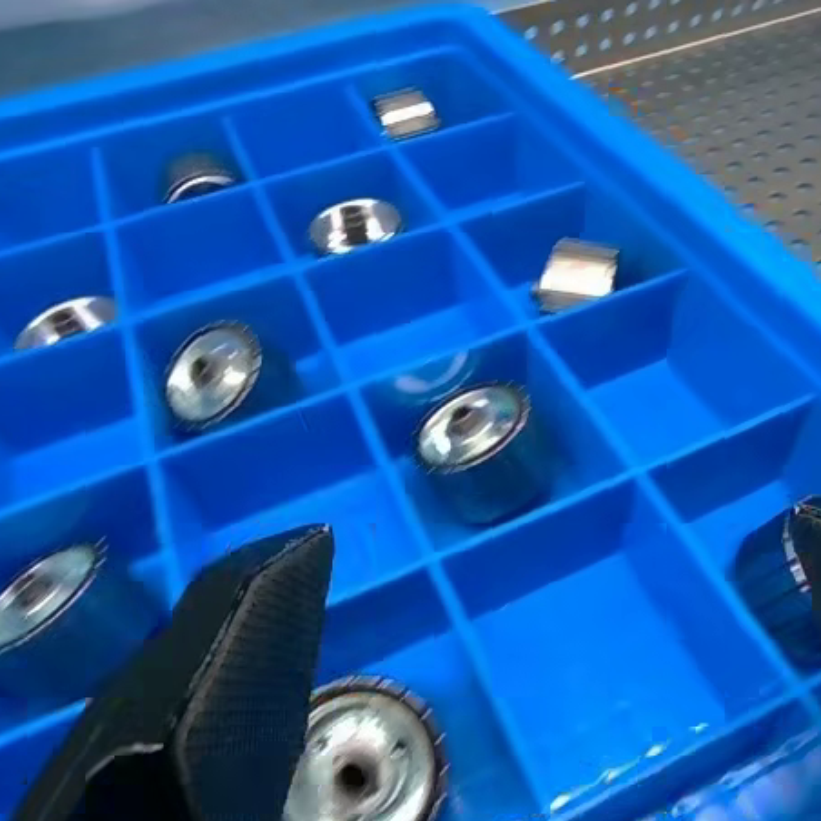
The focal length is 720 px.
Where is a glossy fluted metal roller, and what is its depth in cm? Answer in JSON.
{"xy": [482, 453], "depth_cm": 18.0}
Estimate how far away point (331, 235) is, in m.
0.247
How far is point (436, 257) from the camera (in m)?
0.233
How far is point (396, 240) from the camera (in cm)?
22.5
